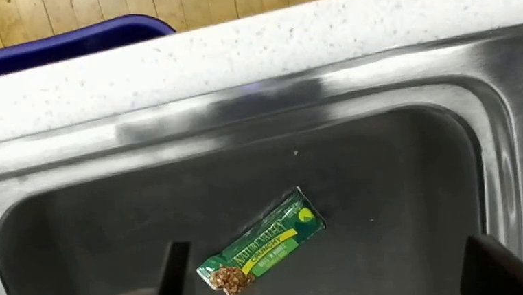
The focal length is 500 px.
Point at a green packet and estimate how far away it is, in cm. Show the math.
Location: (230, 269)
Edges: (211, 287), (311, 206)
Size in the image = √((311 - 211)² + (287 - 206)²) = 129 px
Real size ≈ 12.6 cm
Depth = focal length × real size / size in the image = 500 × 12.6 / 129 = 48.8 cm
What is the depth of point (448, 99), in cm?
34.6
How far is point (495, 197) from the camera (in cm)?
36.3
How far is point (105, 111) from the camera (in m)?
0.336
